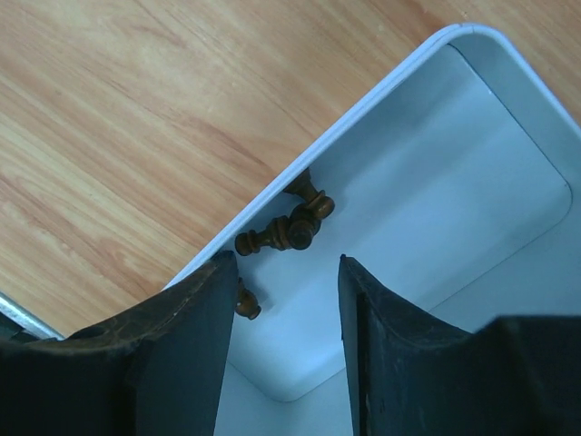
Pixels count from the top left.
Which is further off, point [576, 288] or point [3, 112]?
point [3, 112]

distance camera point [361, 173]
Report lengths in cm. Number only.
17.6

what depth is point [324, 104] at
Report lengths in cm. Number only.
17.1

